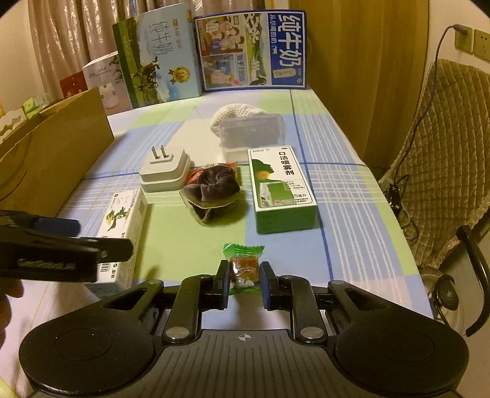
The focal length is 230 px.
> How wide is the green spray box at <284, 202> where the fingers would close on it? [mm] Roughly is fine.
Approximately 55 millimetres.
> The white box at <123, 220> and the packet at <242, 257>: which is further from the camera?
The white box.
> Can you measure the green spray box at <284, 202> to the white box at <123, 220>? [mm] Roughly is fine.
Approximately 160 millimetres.
